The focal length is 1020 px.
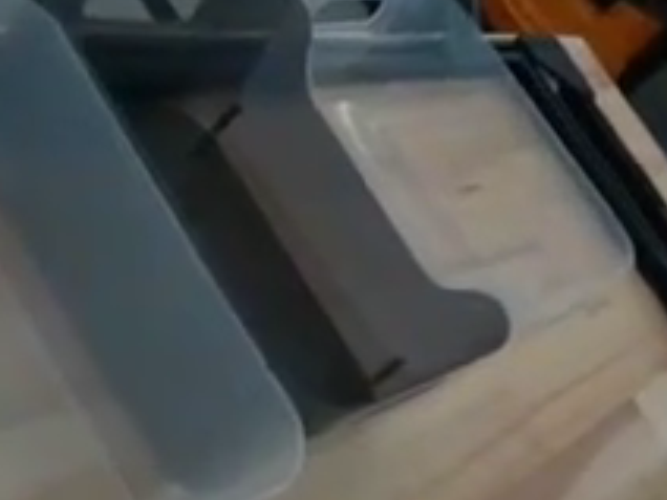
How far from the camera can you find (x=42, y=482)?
35.4 cm

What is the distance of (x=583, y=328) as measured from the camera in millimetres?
625

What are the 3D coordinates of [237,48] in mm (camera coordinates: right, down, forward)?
(-40, -89, 490)

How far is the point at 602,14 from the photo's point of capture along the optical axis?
2.580 meters

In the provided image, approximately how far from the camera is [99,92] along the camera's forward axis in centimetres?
35.6

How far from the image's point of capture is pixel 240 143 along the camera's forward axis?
1.682 ft

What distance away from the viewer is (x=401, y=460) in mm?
459

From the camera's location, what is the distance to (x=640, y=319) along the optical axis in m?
0.681

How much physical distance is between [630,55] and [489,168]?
6.841 feet

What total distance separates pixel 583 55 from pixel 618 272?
24.0 cm

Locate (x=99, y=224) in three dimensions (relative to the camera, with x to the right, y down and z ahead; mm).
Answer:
(-77, -7, 372)

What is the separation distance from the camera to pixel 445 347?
0.448 m

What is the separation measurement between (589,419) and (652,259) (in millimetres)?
194

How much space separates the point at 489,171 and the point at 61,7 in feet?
1.104

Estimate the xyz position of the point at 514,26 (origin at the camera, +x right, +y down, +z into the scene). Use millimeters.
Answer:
(484, -584, 2729)

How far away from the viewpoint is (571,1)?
8.580 feet
